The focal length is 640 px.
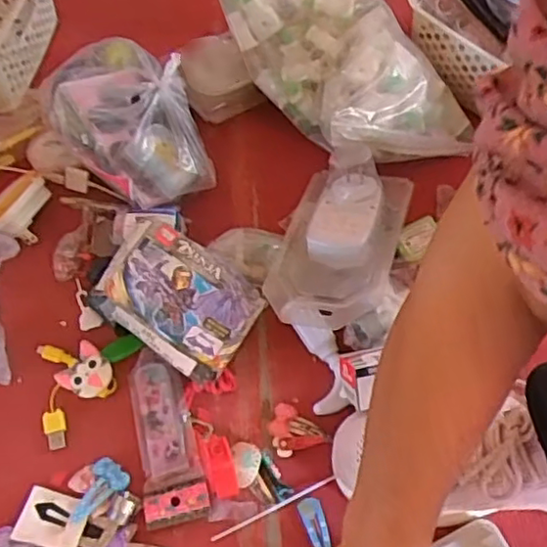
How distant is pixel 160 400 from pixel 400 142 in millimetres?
314

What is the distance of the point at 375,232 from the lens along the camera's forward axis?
548mm

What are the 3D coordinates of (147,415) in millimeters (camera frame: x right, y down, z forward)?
(-104, 116, 531)

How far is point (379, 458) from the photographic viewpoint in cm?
35.9

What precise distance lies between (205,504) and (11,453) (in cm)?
17.1

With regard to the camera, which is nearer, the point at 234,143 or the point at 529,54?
the point at 529,54

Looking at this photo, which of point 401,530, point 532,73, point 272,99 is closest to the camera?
point 532,73

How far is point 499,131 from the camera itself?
0.197m

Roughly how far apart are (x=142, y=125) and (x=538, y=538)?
1.572 ft

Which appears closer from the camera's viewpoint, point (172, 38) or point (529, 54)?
point (529, 54)

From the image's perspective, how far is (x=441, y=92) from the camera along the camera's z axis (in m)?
0.644

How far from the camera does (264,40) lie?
0.648 m

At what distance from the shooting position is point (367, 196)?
1.882 feet

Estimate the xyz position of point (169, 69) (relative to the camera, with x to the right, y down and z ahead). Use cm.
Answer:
(-10.1, -19.8, 62.0)

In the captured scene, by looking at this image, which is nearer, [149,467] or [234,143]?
[149,467]

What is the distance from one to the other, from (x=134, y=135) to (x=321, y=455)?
1.082 ft

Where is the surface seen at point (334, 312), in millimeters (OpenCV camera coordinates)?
(48, 31, 503)

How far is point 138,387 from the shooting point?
1.780 feet

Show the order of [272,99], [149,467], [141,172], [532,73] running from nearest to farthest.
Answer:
1. [532,73]
2. [149,467]
3. [141,172]
4. [272,99]

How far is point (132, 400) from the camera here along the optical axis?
540mm

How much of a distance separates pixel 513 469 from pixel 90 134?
0.446 metres

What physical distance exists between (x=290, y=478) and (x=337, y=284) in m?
0.161

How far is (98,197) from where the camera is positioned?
642mm
